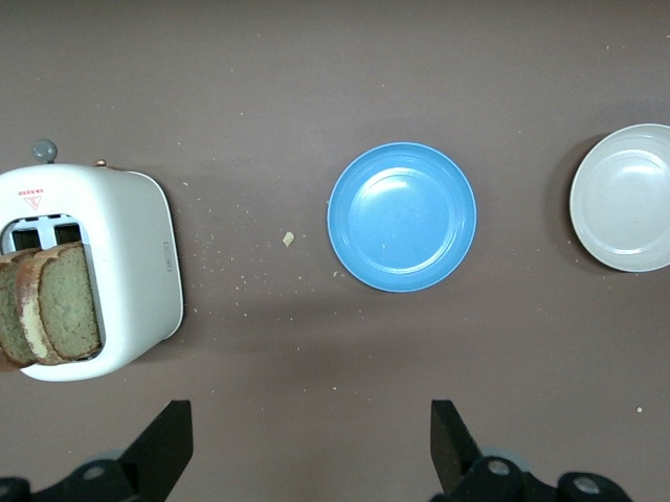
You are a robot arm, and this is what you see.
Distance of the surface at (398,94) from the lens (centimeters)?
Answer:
54.5 cm
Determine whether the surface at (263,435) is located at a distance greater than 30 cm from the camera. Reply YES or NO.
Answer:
YES
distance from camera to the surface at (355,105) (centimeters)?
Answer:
54.5 cm
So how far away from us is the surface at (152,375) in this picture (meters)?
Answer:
0.581 m
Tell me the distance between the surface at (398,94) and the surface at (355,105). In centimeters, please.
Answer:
6.0 cm
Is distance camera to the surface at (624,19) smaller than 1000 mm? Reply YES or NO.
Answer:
YES
